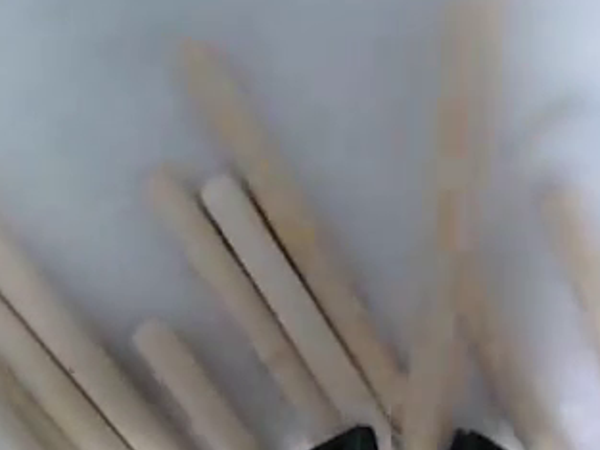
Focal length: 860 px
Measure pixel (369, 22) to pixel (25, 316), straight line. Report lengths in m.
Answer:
0.064 m
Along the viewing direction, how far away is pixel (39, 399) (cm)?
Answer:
13.1 cm
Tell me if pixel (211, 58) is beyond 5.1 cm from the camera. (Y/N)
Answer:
Y
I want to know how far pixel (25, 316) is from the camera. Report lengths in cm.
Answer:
13.0 cm
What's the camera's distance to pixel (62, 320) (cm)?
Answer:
13.0 cm
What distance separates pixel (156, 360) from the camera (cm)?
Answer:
13.0 cm
